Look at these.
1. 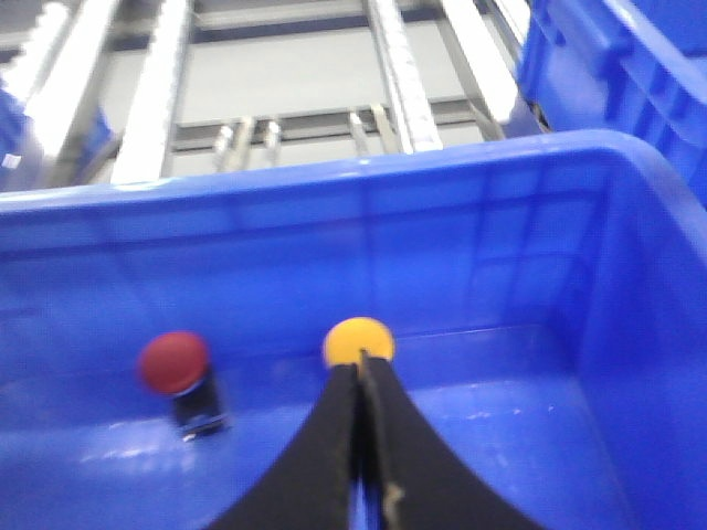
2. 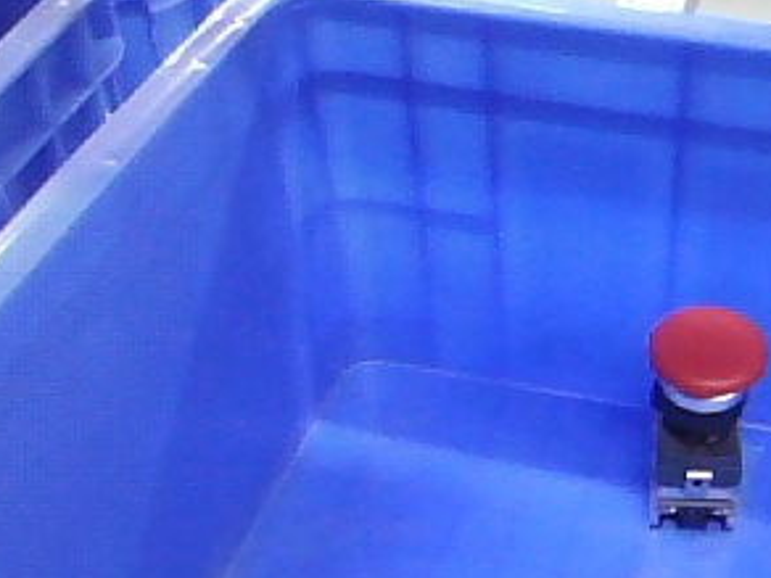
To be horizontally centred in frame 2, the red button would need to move left.
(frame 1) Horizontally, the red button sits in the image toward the left.
